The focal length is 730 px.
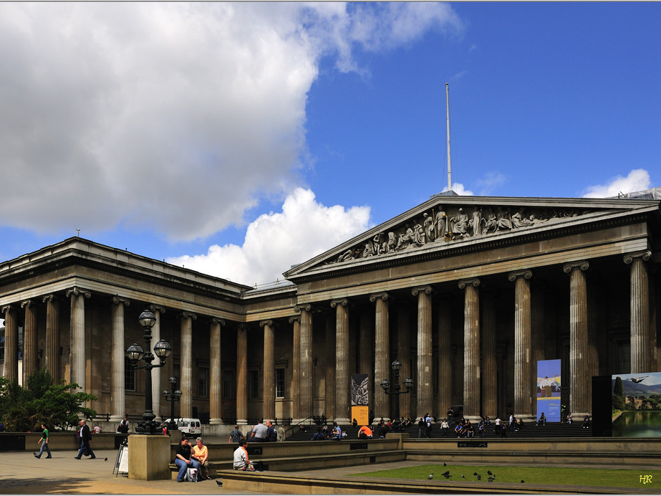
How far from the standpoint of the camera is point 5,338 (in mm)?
55416

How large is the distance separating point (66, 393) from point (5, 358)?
14.7 meters

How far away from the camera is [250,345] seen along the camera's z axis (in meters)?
67.5

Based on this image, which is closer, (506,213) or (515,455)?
(515,455)

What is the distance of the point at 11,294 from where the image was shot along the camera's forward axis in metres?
54.6

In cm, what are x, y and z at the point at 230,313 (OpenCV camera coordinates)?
(-862, 568, 6299)

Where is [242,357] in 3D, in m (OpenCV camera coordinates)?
(-7.74, 9.59, 63.88)

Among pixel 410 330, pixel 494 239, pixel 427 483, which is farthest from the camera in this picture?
pixel 410 330

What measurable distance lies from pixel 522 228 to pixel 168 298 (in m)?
27.7

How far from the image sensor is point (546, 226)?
144 ft

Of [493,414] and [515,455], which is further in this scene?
[493,414]

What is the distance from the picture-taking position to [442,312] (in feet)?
170

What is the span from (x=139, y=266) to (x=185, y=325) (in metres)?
6.66

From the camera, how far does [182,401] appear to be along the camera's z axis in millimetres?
57546

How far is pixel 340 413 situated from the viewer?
52.3m

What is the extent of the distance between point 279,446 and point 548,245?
22654mm

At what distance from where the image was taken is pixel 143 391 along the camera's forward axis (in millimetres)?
56668

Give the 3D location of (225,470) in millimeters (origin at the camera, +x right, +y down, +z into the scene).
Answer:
(-3218, 6798, 22227)

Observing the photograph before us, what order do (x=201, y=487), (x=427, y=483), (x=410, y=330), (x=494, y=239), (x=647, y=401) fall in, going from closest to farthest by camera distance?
(x=427, y=483) → (x=201, y=487) → (x=647, y=401) → (x=494, y=239) → (x=410, y=330)

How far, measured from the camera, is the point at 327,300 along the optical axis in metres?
54.6

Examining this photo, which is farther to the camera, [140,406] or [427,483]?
[140,406]

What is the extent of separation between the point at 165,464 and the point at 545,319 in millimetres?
33774

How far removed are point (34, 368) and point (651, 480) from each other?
142 ft
